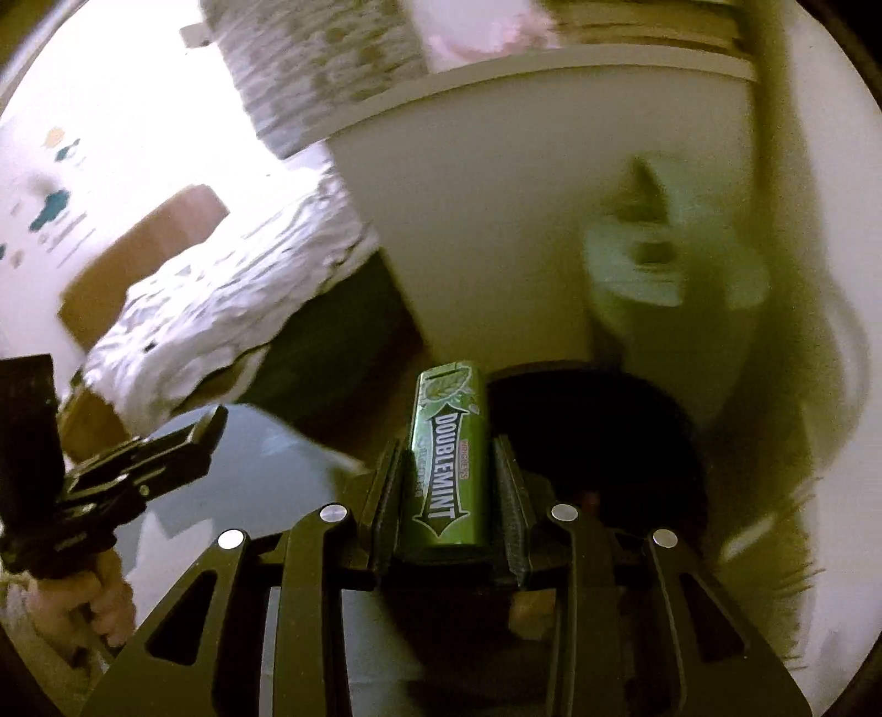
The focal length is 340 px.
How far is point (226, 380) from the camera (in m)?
0.587
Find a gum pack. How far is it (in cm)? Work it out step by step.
Position in the image: (448, 458)
Opposite edges: (410, 462), (488, 464)
Apparent size = √((488 - 410)² + (464 - 462)²) = 78 px
Actual size ≈ 2.6 cm
Distance from the camera = focal length × actual size / apparent size = 340 × 2.6 / 78 = 11.3 cm
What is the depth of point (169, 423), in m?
0.343
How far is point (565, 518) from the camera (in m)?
0.079
